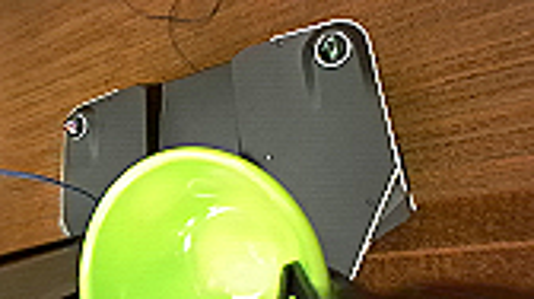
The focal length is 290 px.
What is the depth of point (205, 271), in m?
0.156
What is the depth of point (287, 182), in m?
0.434
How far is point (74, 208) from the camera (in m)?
0.592
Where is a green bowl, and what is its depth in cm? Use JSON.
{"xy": [198, 230], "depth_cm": 16.3}
